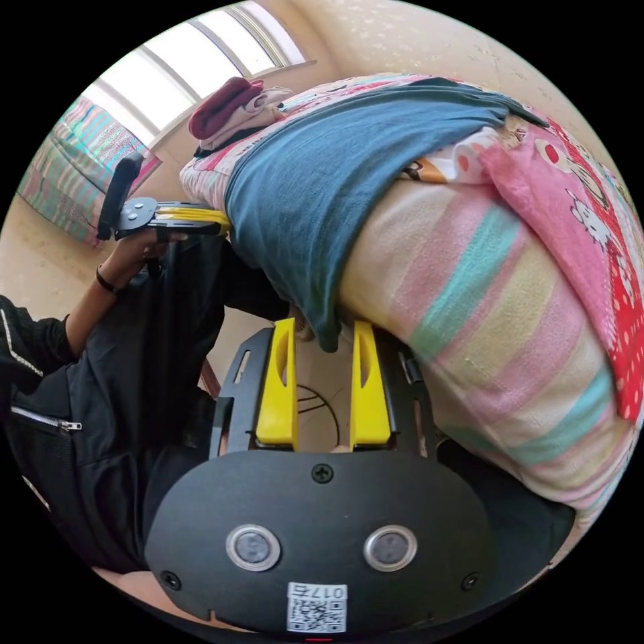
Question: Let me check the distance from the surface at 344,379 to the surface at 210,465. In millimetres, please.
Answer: Measured in 3D, the distance from the surface at 344,379 to the surface at 210,465 is 786 mm.

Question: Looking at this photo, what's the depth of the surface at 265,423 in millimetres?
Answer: In camera coordinates, the surface at 265,423 has a depth of 64 mm.

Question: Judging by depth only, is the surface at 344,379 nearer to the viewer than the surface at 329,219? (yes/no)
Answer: no

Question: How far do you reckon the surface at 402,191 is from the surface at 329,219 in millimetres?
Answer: The direct distance between the surface at 402,191 and the surface at 329,219 works out to 55 mm.

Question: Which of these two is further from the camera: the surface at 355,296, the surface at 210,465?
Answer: Of the surface at 355,296 and the surface at 210,465, the one farther from the camera is the surface at 355,296.

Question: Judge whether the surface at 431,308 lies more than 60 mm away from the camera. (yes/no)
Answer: yes

